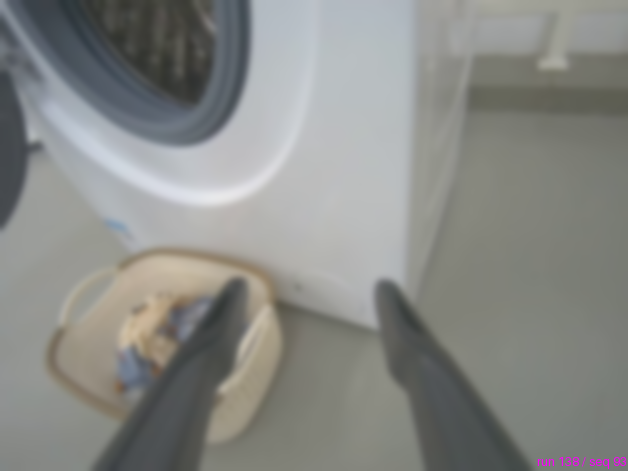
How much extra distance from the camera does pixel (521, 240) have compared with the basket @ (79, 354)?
around 12 centimeters
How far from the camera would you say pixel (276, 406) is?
around 41 centimeters
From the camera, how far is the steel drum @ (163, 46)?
around 44 centimeters
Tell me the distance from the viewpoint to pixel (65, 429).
around 42 centimeters
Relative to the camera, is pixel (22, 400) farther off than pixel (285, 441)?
yes
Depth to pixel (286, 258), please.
around 40 centimeters
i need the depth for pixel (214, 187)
around 39 centimeters
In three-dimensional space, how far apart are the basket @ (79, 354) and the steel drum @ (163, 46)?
around 43 centimeters
